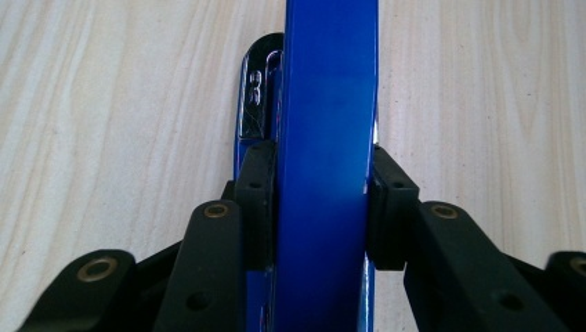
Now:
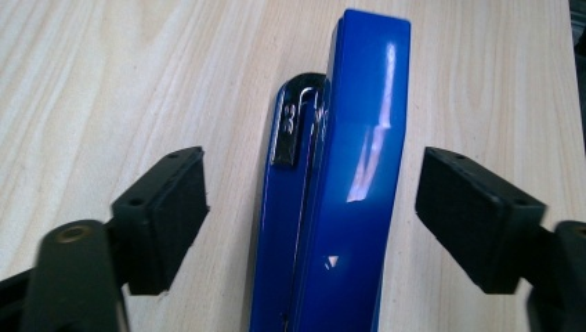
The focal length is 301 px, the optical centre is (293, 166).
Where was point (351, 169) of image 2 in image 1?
moved
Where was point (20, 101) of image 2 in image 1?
[42, 63]
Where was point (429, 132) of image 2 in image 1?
[476, 71]
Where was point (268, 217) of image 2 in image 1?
moved
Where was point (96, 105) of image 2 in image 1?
[123, 63]
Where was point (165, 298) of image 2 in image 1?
hidden
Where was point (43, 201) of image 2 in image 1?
[80, 165]
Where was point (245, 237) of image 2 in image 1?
hidden
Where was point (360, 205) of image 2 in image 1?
moved
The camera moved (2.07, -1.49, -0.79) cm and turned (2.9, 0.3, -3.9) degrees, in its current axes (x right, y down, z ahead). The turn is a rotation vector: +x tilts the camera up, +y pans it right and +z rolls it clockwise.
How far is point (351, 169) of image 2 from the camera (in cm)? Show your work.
In image 1: it moved, so can't triangulate
Depth by eye ≈ 9.4 cm
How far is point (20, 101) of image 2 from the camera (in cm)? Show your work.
In image 1: (42, 63)
Lens distortion: small
Without the rotation = (42, 63) rotated by (-2.9, -0.3, 3.9) degrees = (51, 63)
Parallax in y = 63 - 101 = -38 px
Pixels from centre = 63 - 166 = -103 px
Depth = (focal length · move down - pixels from centre · move ahead) / parallax = (301 · (-1.49) - (-103) · (-0.79)) / (-38) = (-448.49 - 81.37) / (-38) = -529.86 / (-38) = 13.9 cm
